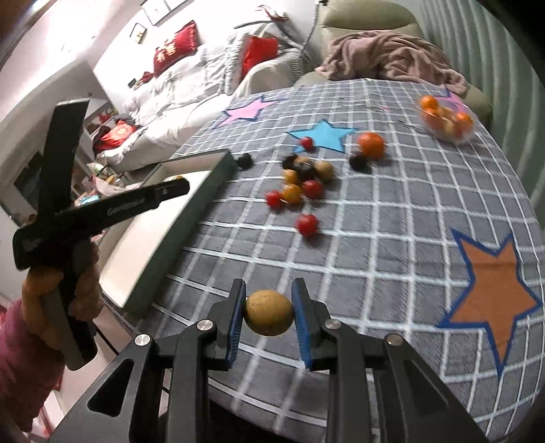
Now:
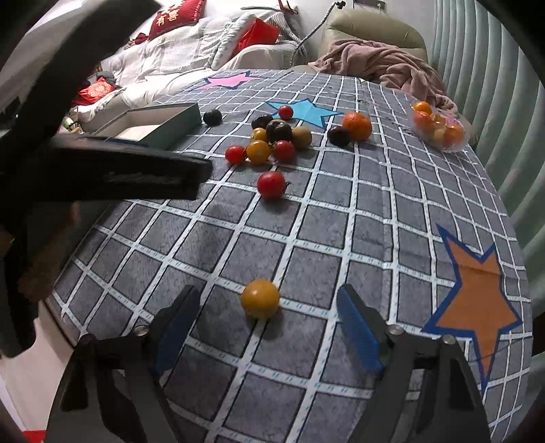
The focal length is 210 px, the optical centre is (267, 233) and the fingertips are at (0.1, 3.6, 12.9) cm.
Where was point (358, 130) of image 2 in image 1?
[373, 151]
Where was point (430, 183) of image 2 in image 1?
[444, 186]
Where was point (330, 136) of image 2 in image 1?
[350, 163]
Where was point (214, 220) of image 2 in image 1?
[267, 261]
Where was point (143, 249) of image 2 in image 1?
[215, 291]
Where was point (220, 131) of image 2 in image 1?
[254, 173]
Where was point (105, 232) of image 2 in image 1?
[178, 280]
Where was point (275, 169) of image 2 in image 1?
[309, 208]
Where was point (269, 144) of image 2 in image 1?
[300, 185]
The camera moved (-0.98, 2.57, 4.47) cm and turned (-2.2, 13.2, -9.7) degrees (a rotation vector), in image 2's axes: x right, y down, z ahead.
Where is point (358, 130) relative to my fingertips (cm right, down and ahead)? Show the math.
In image 1: (373, 151)
Lens distortion: too large to triangulate
Estimated depth ~ 21.1 cm
Right of the camera ~ 10.8 cm
Down from the camera ~ -12.2 cm
From the fingertips = (right, down, depth) - fingertips = (10.8, -12.2, 21.1) - (0.1, 3.6, 12.9) = (10.7, -15.8, 8.2) cm
Would the fingertips close on that exact spot? no
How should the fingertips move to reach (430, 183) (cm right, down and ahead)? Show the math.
In image 1: (444, 186)
Lens distortion: too large to triangulate
Estimated depth ~ 18.2 cm
Right of the camera ~ 18.6 cm
Down from the camera ~ -5.7 cm
From the fingertips = (right, down, depth) - fingertips = (18.6, -5.7, 18.2) - (0.1, 3.6, 12.9) = (18.5, -9.3, 5.3) cm
Would the fingertips close on that exact spot? no
